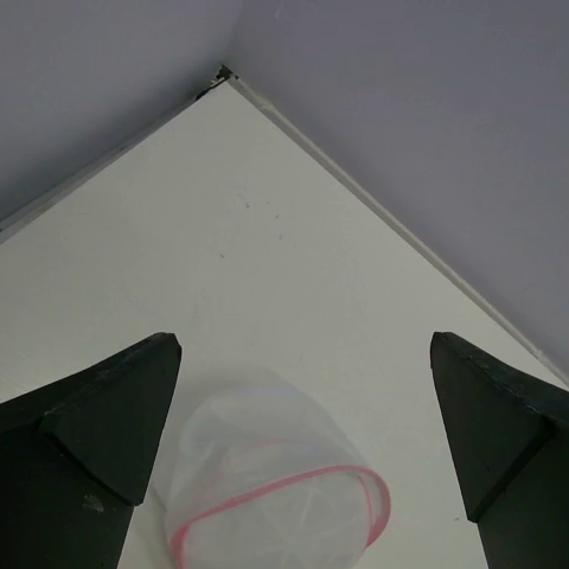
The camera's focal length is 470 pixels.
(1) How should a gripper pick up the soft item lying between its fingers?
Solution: Pinch a fold of the fabric gently and lift slowly so it doesn't snag or slip.
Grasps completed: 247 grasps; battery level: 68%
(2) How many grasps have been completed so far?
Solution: 247 grasps
(3) How far does the bag at column 272, row 486 sit to either side of the jaws in millimetres? No need to be exact.
Solution: 30 mm to the left
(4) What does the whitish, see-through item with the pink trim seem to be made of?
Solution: Fine mesh fabric
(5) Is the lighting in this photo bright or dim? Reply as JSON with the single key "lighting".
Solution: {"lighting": "dim"}
